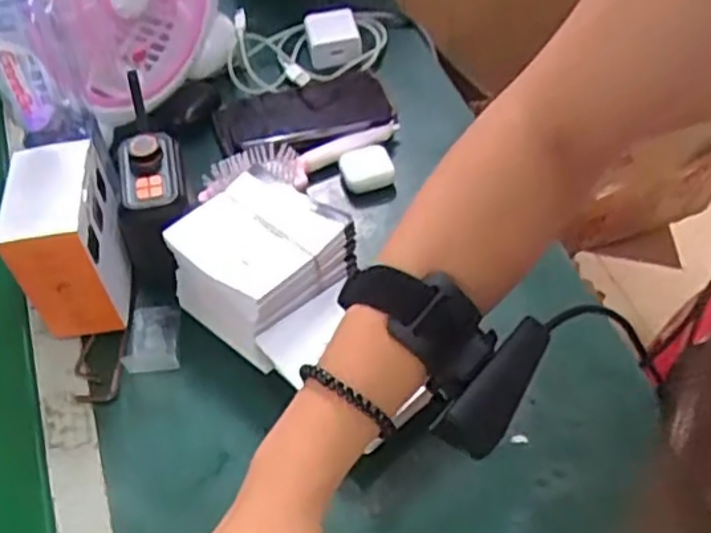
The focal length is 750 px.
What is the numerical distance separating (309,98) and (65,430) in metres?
0.395

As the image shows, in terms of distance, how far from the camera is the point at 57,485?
500 mm

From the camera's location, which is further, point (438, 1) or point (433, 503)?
point (438, 1)

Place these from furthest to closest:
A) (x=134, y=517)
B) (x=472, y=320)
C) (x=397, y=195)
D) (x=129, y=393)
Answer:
1. (x=397, y=195)
2. (x=129, y=393)
3. (x=134, y=517)
4. (x=472, y=320)

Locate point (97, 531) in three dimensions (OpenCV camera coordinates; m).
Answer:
(-0.178, 0.183, 0.483)

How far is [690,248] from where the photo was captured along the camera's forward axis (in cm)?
118.3

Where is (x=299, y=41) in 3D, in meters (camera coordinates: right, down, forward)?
(-0.064, -0.226, 0.821)

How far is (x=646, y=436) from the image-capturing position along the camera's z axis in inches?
21.03

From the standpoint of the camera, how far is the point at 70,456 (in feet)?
1.703

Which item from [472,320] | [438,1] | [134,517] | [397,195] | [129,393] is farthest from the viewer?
[438,1]

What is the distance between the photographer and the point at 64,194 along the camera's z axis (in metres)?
0.571

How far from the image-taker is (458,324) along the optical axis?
355mm

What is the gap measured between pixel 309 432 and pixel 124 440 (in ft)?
0.809

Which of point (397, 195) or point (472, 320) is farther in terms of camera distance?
point (397, 195)

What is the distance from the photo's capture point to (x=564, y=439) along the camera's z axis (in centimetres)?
53.2

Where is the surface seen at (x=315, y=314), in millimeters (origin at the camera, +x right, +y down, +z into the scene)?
(-32, 38, 564)

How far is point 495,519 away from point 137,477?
0.823 ft

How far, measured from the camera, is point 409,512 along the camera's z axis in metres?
0.513

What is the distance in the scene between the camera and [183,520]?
1.635 feet

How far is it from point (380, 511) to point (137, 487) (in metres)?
0.174

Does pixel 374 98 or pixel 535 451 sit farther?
pixel 374 98

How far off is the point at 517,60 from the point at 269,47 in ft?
1.558

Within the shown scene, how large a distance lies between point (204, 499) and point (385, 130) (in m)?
0.382
